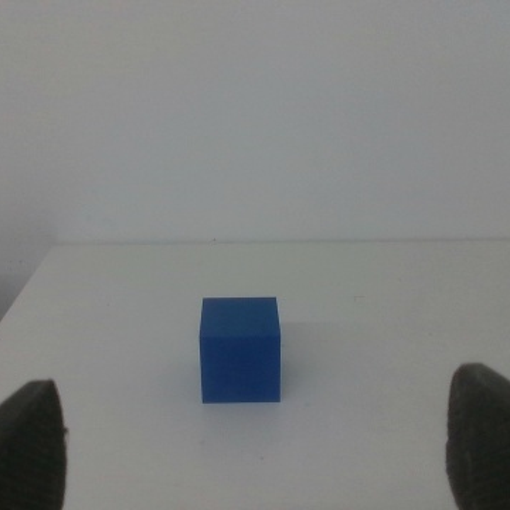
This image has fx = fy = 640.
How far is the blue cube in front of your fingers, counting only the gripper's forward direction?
Roughly 10.8 inches.
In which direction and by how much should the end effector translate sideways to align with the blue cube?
0.2 inches to the left, more or less.
